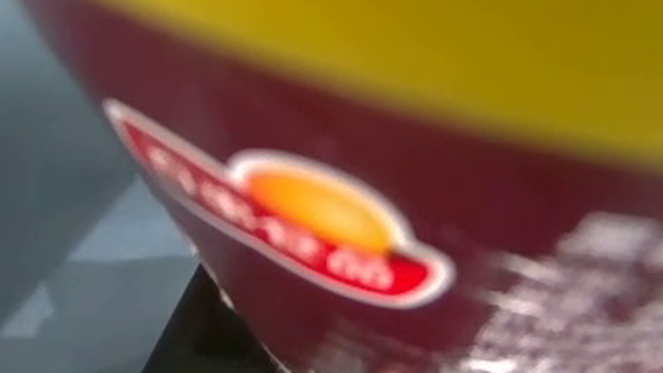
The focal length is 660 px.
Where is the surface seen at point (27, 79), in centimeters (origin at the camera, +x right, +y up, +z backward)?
(-13.1, 4.6, -28.5)

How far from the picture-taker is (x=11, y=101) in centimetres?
27.7

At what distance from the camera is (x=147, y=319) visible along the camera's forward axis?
0.773 ft

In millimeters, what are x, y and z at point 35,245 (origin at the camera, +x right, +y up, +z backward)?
(-109, -22, -244)

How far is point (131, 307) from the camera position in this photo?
237 millimetres

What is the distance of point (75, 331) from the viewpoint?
0.228 m

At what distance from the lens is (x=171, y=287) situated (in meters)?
0.244

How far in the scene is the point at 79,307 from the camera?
0.766ft

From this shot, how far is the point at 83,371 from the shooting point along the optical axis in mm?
221

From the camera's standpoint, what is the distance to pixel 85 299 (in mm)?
235

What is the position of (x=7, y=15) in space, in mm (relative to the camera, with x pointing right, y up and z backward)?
(-148, 78, -304)

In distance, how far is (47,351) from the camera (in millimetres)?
223
